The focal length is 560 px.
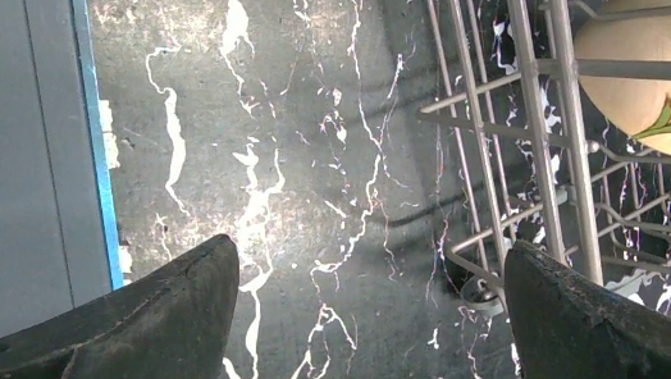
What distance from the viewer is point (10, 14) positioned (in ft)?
0.696

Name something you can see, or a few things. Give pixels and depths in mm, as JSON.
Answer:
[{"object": "tan bowl", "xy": [642, 37], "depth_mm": 275}]

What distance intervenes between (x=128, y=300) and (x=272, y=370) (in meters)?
0.254

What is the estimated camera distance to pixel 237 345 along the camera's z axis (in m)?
0.325

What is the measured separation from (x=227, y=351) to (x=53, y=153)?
0.499ft

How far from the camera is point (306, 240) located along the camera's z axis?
32.9cm

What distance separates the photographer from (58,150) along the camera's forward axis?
22.7 centimetres

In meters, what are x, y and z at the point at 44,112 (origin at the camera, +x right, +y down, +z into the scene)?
(-0.113, -0.030, 0.223)

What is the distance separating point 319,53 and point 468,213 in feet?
0.496

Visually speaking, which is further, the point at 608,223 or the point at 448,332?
the point at 608,223

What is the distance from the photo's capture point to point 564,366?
0.099m

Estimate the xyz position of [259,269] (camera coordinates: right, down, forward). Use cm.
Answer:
(-4.3, 4.5, 32.1)

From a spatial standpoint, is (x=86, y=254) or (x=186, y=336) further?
(x=86, y=254)

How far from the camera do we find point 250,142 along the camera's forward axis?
0.303 m

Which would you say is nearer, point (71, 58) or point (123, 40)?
point (71, 58)

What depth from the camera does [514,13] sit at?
0.193m

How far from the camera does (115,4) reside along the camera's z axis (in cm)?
26.4

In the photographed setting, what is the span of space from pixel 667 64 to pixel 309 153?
20.2cm
